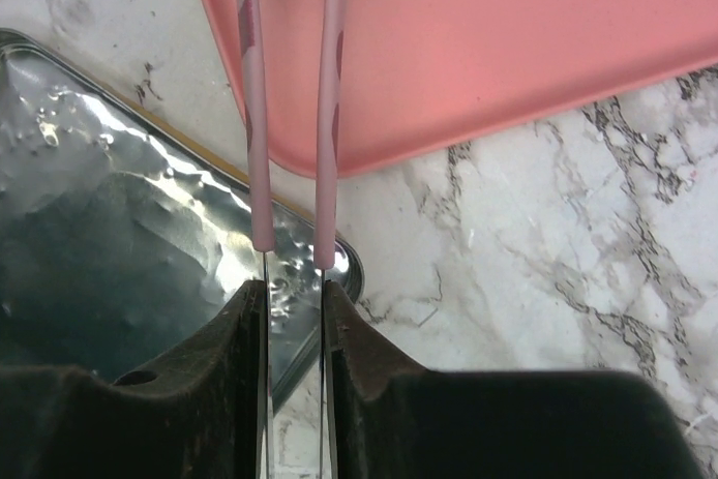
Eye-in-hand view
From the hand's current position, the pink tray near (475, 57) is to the right.
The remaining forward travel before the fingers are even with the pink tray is eight centimetres.
